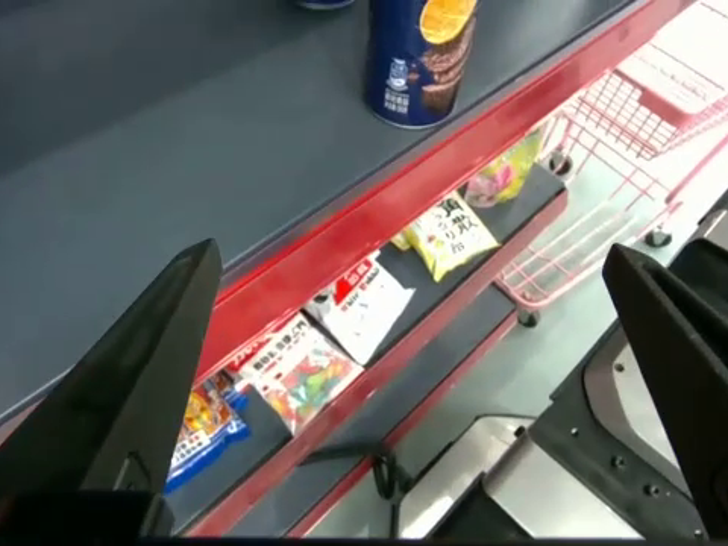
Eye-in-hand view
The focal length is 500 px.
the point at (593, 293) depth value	1370 mm
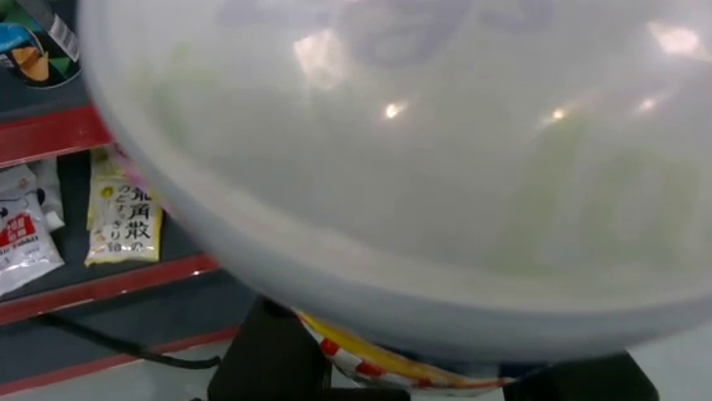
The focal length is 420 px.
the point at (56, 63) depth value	402 mm
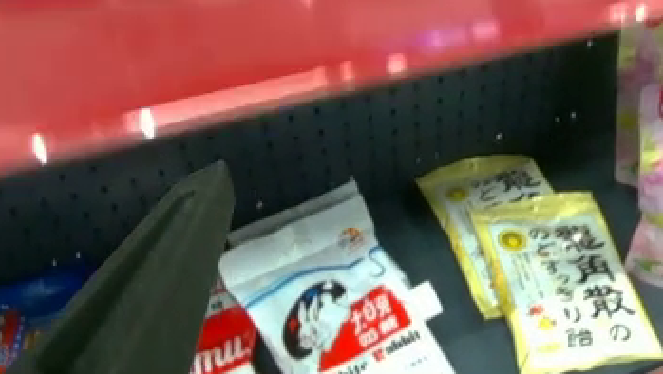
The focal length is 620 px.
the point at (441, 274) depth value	584 mm
